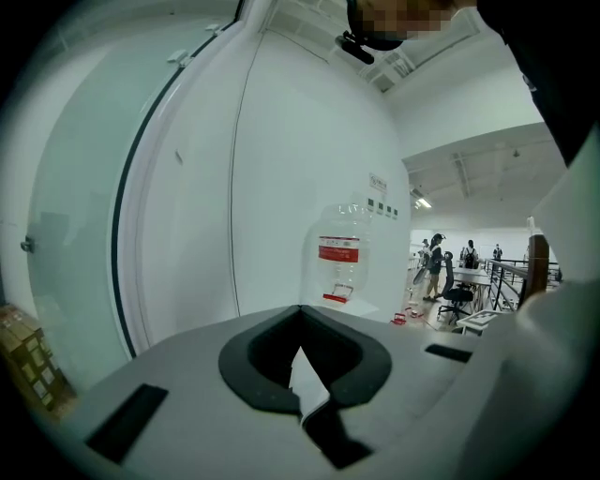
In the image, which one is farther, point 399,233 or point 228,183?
point 399,233

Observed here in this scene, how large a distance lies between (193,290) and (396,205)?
161.6 centimetres

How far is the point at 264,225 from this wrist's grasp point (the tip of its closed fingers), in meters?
0.56

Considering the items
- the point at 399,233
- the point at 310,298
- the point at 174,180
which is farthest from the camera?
the point at 399,233

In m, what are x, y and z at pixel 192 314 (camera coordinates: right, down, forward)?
(-0.453, 0.324, 0.472)

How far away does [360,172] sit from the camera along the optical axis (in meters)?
0.94

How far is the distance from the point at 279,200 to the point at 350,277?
545 mm

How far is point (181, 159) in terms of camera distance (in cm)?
44.6

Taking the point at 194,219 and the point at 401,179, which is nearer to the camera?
the point at 194,219

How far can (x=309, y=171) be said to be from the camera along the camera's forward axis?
0.74 metres

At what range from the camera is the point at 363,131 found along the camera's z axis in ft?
3.22

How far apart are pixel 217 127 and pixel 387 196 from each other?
132.3 cm

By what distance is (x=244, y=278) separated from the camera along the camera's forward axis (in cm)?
59.0

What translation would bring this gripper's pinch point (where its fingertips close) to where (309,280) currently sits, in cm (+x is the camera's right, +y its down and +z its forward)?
(4.7, 18.0, 64.3)

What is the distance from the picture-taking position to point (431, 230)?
160.04 inches

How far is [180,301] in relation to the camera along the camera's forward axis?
452 millimetres

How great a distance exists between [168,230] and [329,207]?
69.3cm

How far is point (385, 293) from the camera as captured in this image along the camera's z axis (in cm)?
111.7

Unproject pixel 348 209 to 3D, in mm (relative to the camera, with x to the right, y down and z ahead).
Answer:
(209, -124, 584)

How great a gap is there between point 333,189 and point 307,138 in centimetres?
34.8

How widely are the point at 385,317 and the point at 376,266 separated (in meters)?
0.60

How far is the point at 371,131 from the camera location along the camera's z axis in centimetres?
104.1

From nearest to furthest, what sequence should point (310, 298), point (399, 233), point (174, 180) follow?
point (174, 180), point (310, 298), point (399, 233)

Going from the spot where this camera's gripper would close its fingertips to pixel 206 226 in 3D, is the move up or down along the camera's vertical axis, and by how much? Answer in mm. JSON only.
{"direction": "up", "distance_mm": 102}

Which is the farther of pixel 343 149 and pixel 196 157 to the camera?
pixel 343 149

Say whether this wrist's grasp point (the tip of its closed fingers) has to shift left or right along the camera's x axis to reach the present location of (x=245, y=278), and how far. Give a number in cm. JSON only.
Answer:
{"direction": "left", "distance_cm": 25.0}

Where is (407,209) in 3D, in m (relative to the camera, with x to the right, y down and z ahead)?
(1.177, -0.315, 1.315)
